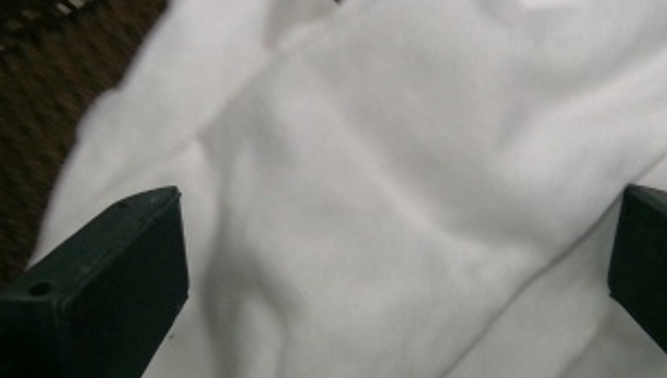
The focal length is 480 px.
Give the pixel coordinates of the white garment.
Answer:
(405, 189)

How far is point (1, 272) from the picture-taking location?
8.22 inches

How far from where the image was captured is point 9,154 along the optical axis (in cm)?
23.3

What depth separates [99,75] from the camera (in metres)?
0.244

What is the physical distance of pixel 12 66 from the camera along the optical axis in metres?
0.254

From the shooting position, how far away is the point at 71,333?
0.060m

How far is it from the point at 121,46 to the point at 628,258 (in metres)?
0.247

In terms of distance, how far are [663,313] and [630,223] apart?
17 mm

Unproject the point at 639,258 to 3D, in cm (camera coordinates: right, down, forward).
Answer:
(5.7, 1.3, 8.7)

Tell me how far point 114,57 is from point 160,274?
197 mm

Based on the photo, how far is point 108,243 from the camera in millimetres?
73

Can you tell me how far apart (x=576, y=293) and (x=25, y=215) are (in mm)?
227

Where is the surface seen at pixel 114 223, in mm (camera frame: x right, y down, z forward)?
(-37, 6, 80)

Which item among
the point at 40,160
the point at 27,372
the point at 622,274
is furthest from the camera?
the point at 40,160

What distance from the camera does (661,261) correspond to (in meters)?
0.081

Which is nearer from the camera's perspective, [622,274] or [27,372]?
[27,372]

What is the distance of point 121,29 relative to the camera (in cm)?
25.3
